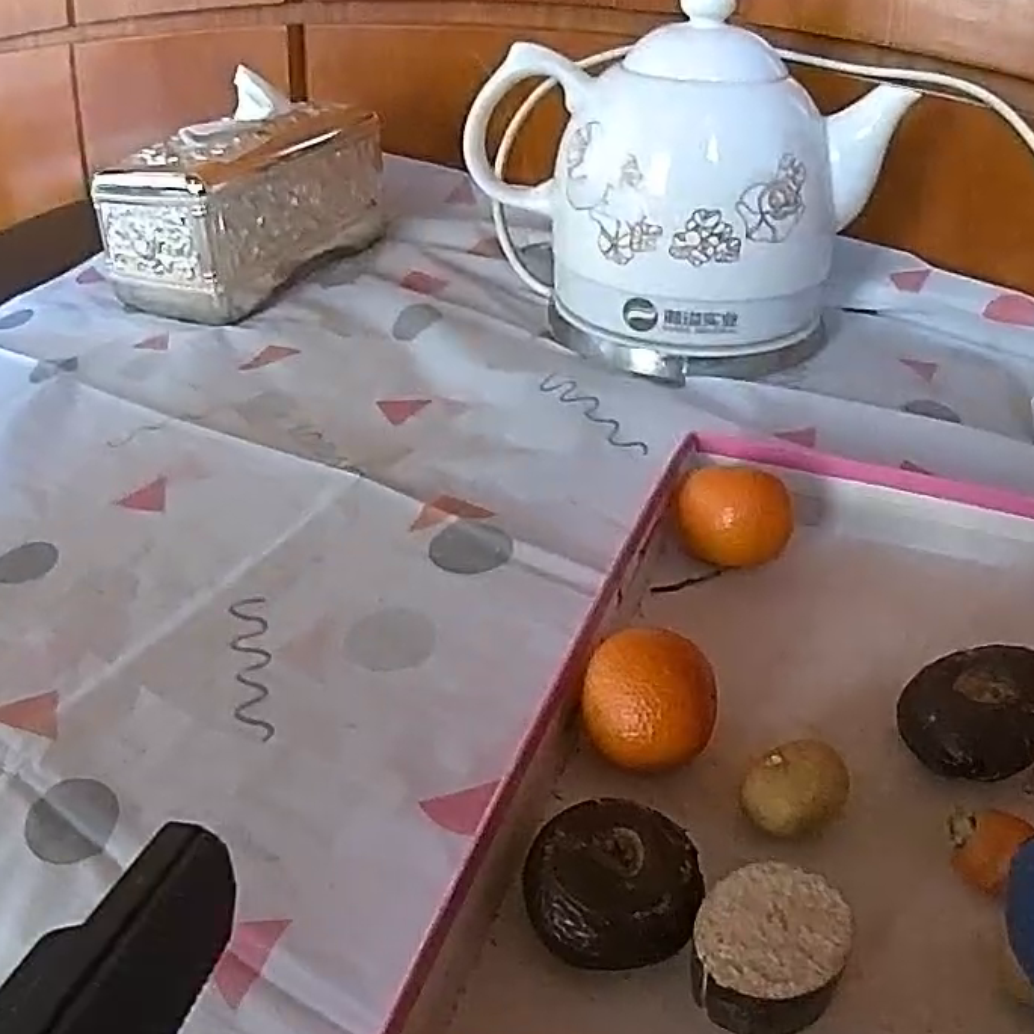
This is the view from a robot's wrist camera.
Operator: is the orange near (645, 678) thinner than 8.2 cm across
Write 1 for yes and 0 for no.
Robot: 1
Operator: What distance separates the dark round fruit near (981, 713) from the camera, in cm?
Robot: approx. 24.4 cm
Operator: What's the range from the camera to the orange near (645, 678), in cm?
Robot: approx. 23.8 cm
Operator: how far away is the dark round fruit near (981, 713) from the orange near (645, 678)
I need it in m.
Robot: approx. 0.096 m
